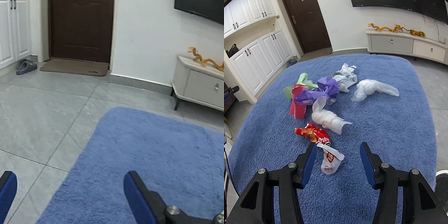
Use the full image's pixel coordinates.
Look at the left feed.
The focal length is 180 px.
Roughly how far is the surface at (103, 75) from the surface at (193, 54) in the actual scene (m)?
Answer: 0.96
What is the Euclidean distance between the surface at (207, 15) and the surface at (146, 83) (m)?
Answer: 0.90
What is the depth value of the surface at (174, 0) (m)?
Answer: 1.32
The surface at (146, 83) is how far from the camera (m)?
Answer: 1.75
